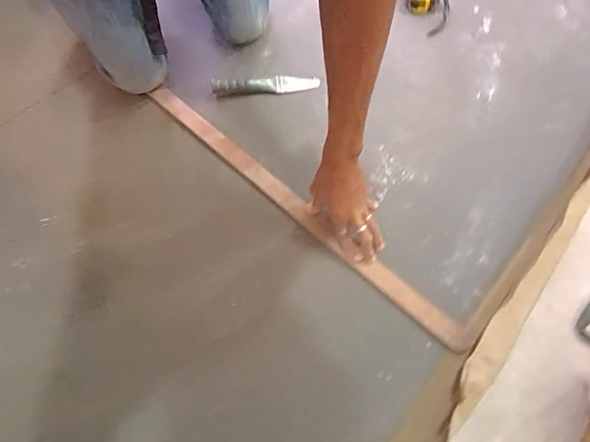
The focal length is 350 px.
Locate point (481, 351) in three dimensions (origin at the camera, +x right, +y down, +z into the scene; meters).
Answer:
(0.236, 0.166, 0.431)

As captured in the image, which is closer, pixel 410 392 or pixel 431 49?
pixel 410 392

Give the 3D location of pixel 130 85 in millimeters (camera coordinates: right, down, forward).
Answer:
(-283, -234, 619)

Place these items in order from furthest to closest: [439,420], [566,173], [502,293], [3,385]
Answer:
[3,385] > [566,173] > [502,293] > [439,420]

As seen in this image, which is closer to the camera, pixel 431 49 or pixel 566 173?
pixel 566 173

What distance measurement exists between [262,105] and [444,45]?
1.327 feet

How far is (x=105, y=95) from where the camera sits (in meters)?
0.690

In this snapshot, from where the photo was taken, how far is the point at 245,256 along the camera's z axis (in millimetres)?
570

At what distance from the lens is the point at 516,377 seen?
0.473m

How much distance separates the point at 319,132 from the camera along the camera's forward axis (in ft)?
2.064

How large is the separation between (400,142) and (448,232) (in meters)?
0.180

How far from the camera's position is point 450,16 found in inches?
29.22

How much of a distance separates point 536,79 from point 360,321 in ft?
1.937

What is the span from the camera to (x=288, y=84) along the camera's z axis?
2.200 feet

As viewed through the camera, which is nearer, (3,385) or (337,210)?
(337,210)

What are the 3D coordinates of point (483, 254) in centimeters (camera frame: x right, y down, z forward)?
(29.8, 5.2, 53.7)

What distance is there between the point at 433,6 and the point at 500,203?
0.470m

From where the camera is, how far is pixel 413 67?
0.695 meters

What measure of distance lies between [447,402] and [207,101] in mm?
630

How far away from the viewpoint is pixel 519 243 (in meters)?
0.527

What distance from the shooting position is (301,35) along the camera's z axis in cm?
81.7

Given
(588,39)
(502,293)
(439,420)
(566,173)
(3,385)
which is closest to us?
(439,420)

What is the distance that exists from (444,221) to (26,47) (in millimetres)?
943
